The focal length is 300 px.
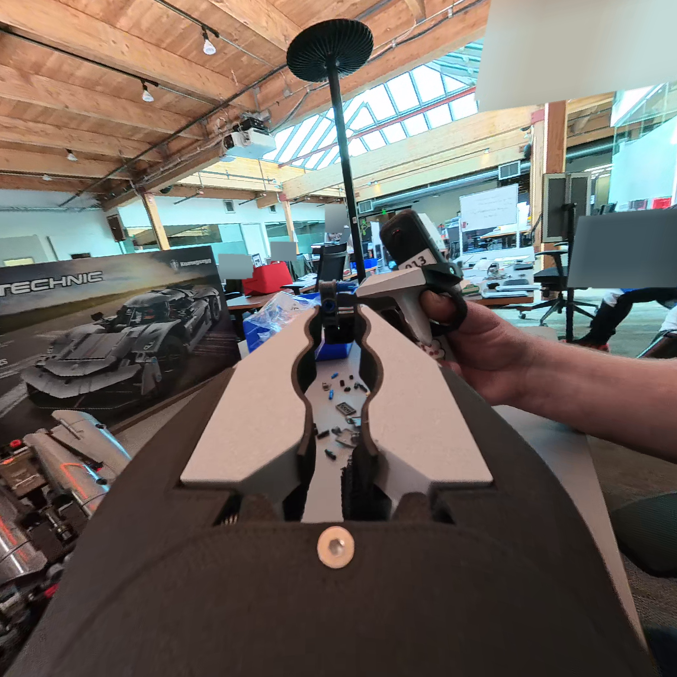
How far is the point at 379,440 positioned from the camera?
0.071 meters

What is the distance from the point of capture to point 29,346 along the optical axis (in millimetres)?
402

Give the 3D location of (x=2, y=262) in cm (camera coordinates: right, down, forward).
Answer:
(-546.7, -124.2, 487.6)

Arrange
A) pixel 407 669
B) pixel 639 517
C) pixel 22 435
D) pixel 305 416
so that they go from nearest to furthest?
pixel 407 669 → pixel 305 416 → pixel 639 517 → pixel 22 435

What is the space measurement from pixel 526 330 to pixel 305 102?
492.1 centimetres

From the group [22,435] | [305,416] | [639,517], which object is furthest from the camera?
[22,435]

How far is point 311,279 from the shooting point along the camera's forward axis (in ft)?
10.430

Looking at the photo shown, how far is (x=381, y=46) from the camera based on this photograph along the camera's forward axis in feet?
11.525

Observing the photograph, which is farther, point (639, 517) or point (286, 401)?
point (639, 517)

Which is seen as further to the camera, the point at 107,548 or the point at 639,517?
the point at 639,517

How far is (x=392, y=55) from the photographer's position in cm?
352.2

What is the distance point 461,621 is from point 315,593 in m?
0.021

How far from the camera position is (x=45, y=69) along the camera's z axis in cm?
330.9

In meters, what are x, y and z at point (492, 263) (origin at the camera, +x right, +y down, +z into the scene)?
(1.186, -0.573, 2.308)

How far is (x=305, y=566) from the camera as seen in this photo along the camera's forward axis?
47 millimetres

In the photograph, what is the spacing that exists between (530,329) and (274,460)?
0.649 m

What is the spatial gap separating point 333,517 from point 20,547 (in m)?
0.203

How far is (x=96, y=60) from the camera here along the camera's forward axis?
3.265 metres

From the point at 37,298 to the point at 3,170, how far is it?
7108mm

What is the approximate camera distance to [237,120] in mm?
4621

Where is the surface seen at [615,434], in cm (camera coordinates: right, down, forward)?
(24.1, 8.4, 26.0)

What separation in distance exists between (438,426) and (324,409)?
0.357 meters

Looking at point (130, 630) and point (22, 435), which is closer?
point (130, 630)
